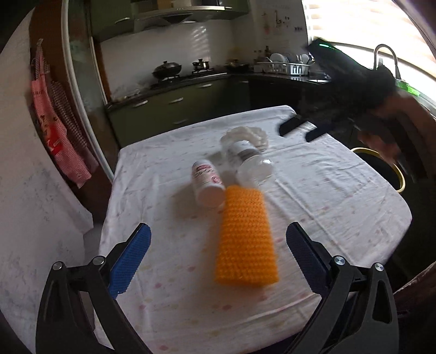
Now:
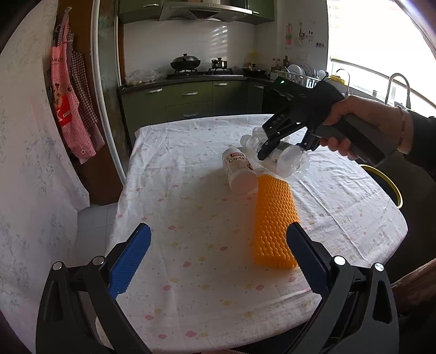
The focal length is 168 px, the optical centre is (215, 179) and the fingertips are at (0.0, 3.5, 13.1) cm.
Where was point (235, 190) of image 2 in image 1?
[204, 205]
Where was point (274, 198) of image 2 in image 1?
[240, 213]
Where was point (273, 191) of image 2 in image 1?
[240, 204]
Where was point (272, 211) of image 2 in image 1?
[237, 228]
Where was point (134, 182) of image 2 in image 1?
[114, 208]
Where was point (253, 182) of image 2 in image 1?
[220, 196]
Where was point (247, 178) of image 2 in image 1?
[212, 193]
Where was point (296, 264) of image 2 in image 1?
[268, 282]
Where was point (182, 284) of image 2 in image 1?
[155, 303]
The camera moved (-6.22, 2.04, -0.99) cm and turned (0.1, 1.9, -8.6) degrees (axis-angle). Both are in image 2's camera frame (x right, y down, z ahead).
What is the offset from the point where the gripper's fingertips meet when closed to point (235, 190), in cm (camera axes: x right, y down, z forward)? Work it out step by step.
In image 1: (204, 205)
Lens distortion: small
Without the rotation = (204, 205) rotated by (-0.1, -1.9, 8.6) degrees = (195, 203)
Shift in x = 195 − 235 = -40 px
Pixels from centre = 195 − 215 = -20 px
Depth = (focal length × move right − pixels from centre × move ahead) ÷ shift = (168 × (-6.22) − (-20) × (-0.99)) ÷ (-40) = (-1044.96 − 19.8) ÷ (-40) = -1064.76 ÷ (-40) = 26.6 cm
Right of the camera = (x − centre x) × depth ÷ focal length = (235 − 215) × 26.6 ÷ 168 = 3.2 cm
Down from the camera = (y − centre y) × depth ÷ focal length = (190 − 179) × 26.6 ÷ 168 = 1.7 cm
From the fingertips = (right, down, depth) − fingertips = (3.2, 1.7, 26.6) − (0.0, 3.5, 13.1) = (3.2, -1.8, 13.5) cm
Between the fingers? no
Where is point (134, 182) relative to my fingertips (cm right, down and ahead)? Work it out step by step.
In image 1: (114, 208)
Lens distortion: too large to triangulate
Depth ≈ 29.0 cm
Right of the camera ≈ -15.4 cm
Down from the camera ≈ 0.6 cm
From the fingertips = (right, down, depth) − fingertips = (-15.4, 0.6, 29.0) − (0.0, 3.5, 13.1) = (-15.4, -2.9, 15.9) cm
Between the fingers? no
